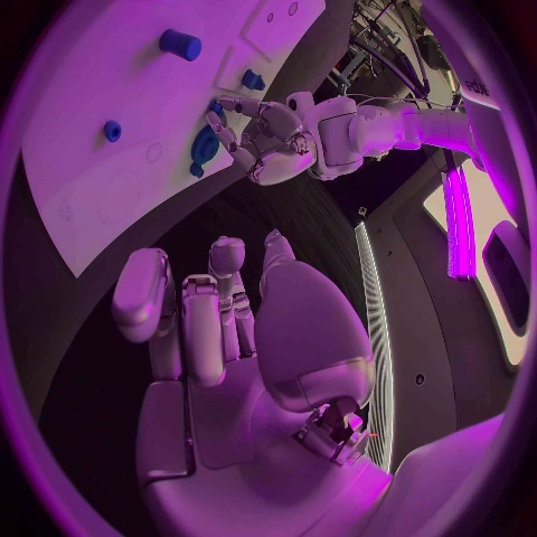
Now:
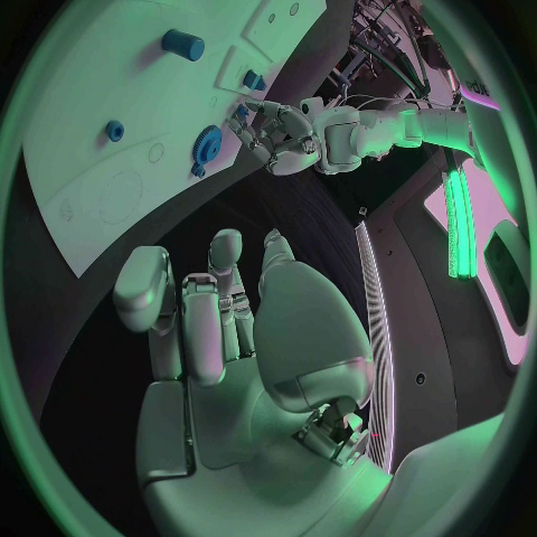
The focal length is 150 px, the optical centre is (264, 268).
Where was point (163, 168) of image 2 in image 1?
[162, 168]
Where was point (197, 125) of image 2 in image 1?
[195, 125]
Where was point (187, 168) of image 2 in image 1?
[185, 168]
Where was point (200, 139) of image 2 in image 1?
[199, 139]
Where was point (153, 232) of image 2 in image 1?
[152, 231]
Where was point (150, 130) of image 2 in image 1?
[148, 130]
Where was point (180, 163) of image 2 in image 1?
[178, 163]
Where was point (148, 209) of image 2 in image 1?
[146, 209]
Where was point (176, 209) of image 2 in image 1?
[174, 209]
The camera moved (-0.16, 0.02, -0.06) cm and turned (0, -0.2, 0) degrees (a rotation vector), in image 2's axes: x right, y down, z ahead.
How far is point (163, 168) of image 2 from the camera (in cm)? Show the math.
In image 1: (162, 168)
Lens distortion: too large to triangulate
Estimated depth ≈ 17.1 cm
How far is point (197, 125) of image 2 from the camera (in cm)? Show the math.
In image 1: (195, 125)
Lens distortion: too large to triangulate
Estimated depth ≈ 17.2 cm
